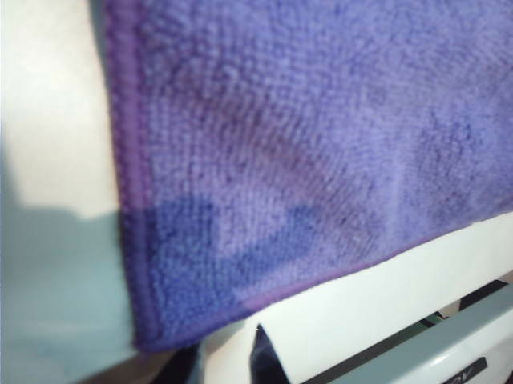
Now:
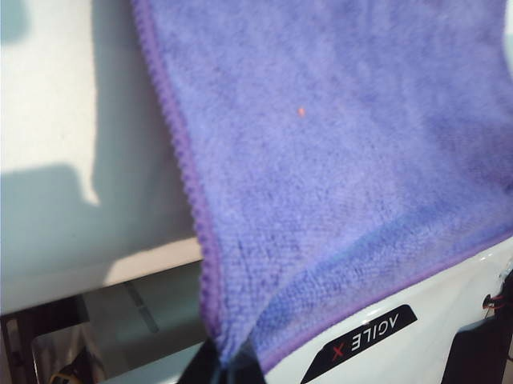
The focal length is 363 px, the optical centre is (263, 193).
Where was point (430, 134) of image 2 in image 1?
out of view
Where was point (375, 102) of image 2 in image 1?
out of view
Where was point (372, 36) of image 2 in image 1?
out of view
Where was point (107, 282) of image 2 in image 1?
out of view
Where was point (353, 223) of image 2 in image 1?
out of view
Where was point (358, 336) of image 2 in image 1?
out of view
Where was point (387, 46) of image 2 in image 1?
out of view
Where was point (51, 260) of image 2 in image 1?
out of view
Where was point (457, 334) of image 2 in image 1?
out of view
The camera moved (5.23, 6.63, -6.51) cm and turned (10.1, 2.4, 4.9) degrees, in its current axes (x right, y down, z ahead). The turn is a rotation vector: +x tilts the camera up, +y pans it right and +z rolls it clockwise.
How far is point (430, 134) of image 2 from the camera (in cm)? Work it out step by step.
Match in image 1: out of view, so can't triangulate
Depth ≈ 24.8 cm
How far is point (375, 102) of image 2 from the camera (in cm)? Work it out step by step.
Match in image 1: out of view, so can't triangulate
Depth ≈ 22.1 cm
